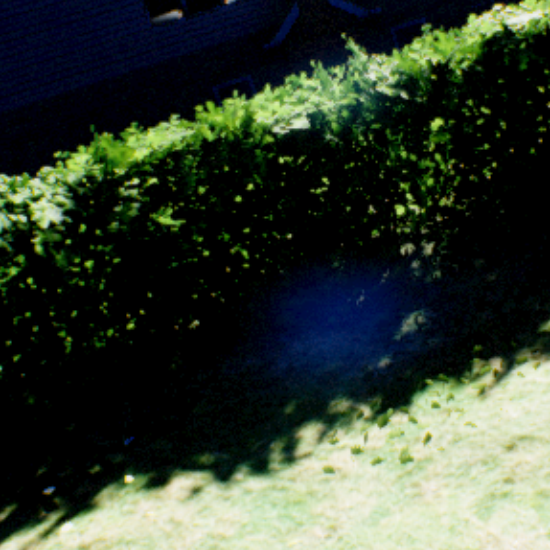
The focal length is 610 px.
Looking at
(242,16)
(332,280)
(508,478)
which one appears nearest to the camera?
(508,478)

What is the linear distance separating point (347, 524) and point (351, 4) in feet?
44.2

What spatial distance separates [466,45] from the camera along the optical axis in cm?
620

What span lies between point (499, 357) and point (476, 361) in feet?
0.64

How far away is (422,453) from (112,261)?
149 inches

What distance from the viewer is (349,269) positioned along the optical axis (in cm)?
682

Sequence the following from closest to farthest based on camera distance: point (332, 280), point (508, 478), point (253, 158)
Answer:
point (508, 478) → point (253, 158) → point (332, 280)

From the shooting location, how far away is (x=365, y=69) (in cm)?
637

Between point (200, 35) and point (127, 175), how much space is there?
10074 mm

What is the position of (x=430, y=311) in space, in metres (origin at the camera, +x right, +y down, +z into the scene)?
(1.62, 0.35, 6.32)

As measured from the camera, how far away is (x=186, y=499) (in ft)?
15.5

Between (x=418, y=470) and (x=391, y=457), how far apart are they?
279 mm

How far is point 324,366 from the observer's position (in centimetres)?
603

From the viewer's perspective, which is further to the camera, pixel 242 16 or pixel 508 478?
pixel 242 16

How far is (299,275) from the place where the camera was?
21.8 feet

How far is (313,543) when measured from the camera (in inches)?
159

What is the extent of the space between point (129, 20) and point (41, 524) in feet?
41.7

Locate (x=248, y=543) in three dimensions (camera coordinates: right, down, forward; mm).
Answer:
(-140, 1651, 4185)

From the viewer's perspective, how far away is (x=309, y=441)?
5088 mm

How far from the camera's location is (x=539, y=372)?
4683 mm

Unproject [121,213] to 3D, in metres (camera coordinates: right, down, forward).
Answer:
(-1.51, -0.66, 6.32)

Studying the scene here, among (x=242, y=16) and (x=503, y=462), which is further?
(x=242, y=16)

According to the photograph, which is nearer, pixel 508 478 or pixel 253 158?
pixel 508 478
